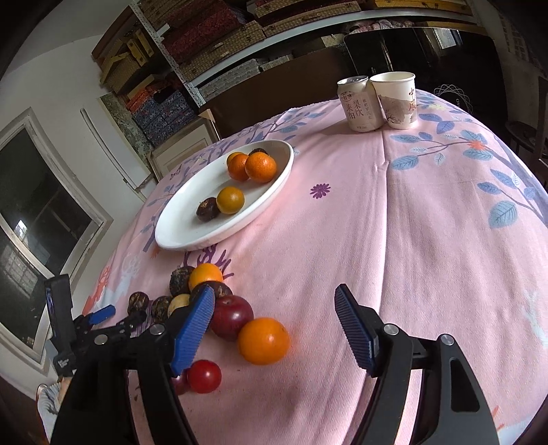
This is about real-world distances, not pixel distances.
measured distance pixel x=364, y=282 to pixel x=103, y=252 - 145.2 centimetres.
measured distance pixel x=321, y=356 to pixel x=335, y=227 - 12.0 centimetres.
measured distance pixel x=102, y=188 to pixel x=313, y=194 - 148.3 centimetres.
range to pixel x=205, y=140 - 117.4 centimetres.
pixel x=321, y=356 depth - 12.7 centimetres.
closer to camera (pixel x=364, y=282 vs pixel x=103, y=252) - Pixel x=364, y=282.
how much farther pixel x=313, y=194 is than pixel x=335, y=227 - 4.8 centimetres.
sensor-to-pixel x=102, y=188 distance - 105.3 centimetres.
